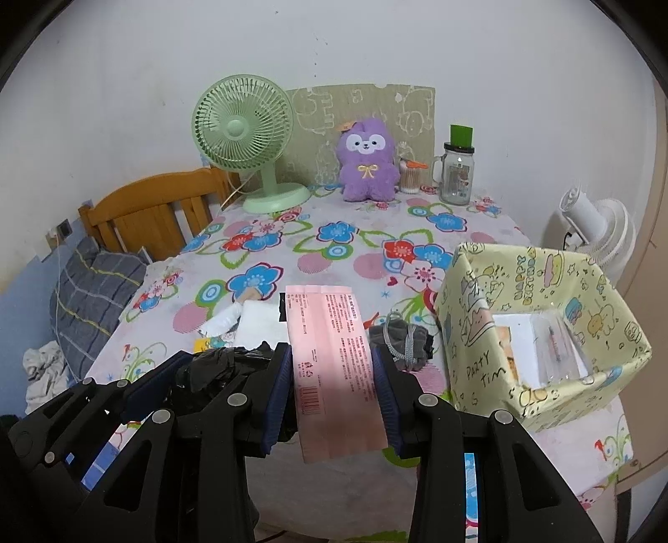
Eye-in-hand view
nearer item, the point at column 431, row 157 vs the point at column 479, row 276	The point at column 479, row 276.
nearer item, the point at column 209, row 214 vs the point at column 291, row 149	The point at column 291, row 149.
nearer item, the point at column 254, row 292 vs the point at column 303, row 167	The point at column 254, row 292.
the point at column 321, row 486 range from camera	0.15 m.
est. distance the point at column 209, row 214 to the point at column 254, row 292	0.60 m.
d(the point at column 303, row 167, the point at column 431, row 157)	0.35 m.
